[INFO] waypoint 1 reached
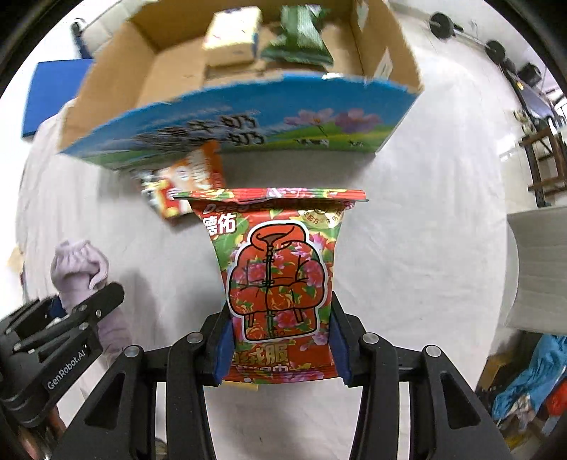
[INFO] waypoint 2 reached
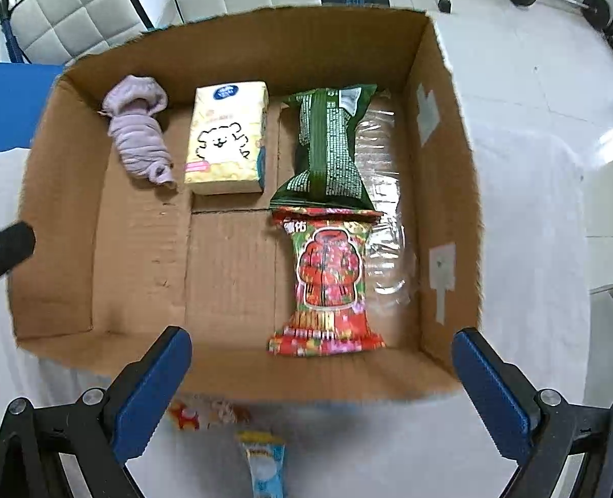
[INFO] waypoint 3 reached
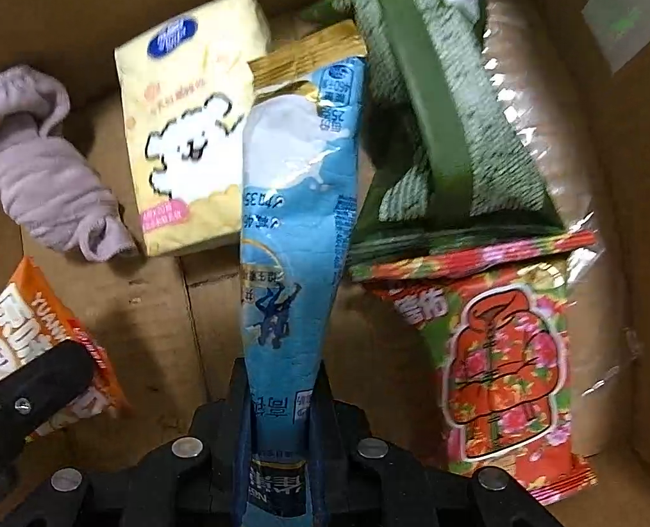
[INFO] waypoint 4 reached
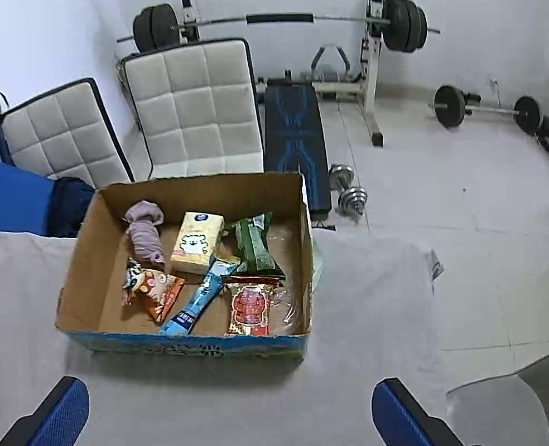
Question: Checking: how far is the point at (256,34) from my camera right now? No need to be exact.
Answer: ~1.74 m

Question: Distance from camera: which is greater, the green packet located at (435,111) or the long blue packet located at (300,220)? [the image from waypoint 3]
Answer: The green packet

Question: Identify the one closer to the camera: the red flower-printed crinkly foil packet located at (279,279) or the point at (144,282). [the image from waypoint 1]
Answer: The red flower-printed crinkly foil packet located at (279,279)

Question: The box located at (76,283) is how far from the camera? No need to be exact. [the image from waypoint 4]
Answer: ~0.43 m

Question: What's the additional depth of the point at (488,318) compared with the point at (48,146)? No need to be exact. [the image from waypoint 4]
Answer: ~0.16 m

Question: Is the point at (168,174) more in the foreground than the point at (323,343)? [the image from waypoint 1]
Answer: No

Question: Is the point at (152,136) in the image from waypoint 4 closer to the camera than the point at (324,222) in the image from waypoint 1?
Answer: No

